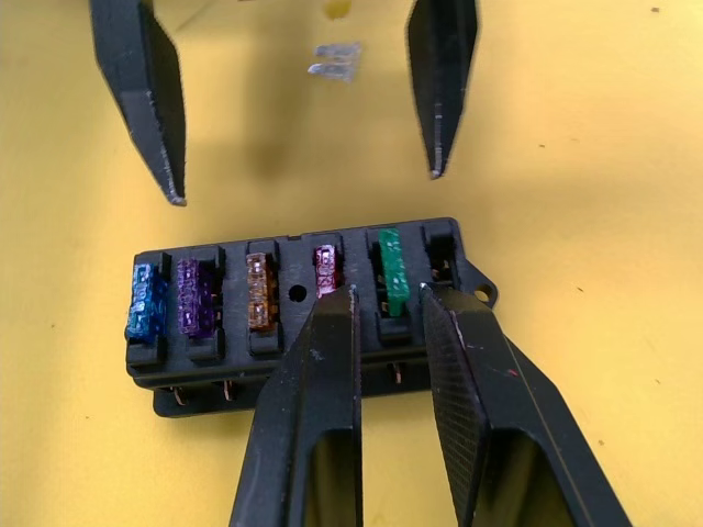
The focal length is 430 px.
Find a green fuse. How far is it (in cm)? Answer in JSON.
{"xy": [389, 236], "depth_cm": 11.7}
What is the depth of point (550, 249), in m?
0.141
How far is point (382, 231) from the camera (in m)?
0.118
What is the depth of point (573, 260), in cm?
13.9
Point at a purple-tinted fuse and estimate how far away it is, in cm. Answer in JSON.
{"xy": [196, 310], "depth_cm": 11.1}
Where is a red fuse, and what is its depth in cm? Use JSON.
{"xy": [325, 253], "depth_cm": 11.7}
